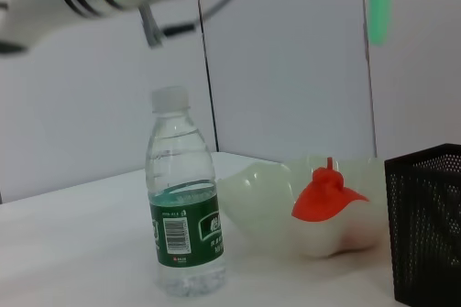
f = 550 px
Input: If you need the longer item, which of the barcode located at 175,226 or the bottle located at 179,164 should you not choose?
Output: the barcode
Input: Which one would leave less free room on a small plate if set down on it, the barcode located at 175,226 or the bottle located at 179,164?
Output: the bottle
